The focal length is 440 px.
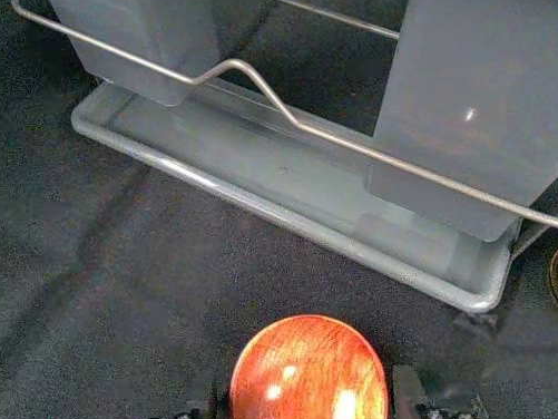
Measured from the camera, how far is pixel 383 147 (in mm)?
160

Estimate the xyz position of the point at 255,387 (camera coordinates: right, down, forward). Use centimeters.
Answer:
(-0.9, 7.0, 17.0)

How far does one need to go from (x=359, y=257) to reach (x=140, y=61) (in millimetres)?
129

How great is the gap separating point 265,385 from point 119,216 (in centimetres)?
12.0

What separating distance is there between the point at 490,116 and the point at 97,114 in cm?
20.1

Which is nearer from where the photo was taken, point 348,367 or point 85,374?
point 348,367

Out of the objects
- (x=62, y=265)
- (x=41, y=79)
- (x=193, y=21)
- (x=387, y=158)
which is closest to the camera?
(x=387, y=158)

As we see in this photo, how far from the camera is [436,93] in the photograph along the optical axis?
0.422ft

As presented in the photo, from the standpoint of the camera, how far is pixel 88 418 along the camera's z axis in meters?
0.19

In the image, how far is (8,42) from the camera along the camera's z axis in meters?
0.29

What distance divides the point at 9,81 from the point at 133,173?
11.4 cm

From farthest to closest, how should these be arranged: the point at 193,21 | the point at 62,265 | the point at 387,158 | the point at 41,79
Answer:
the point at 41,79, the point at 62,265, the point at 193,21, the point at 387,158

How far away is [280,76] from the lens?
11.11 inches

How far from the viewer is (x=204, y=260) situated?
22.1 cm

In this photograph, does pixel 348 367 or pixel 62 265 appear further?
pixel 62 265

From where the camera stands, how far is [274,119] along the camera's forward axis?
23.9 cm

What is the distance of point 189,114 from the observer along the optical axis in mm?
249

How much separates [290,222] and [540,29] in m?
0.14

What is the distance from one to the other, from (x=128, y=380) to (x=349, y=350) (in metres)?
0.10

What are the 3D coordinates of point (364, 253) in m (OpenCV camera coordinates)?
(0.040, 0.021, 0.207)

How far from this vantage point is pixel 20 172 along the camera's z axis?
0.801ft

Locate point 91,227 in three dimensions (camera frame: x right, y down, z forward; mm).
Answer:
(-99, 10, 229)

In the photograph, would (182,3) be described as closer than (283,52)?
Yes
